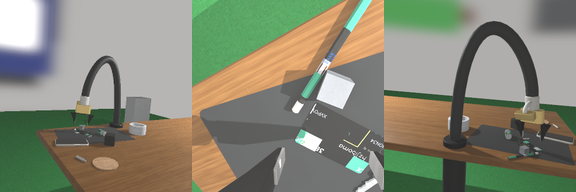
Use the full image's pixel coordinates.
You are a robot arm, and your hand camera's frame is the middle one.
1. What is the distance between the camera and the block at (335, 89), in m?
Around 0.105 metres.
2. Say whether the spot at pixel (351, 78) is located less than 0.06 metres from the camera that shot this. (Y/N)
N.
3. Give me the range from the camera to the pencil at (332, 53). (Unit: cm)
Around 11.3 centimetres.
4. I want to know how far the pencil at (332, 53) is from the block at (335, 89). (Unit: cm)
Around 3.2 centimetres.
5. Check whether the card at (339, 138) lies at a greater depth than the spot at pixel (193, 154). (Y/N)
N.
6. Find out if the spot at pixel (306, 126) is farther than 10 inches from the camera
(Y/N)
N.
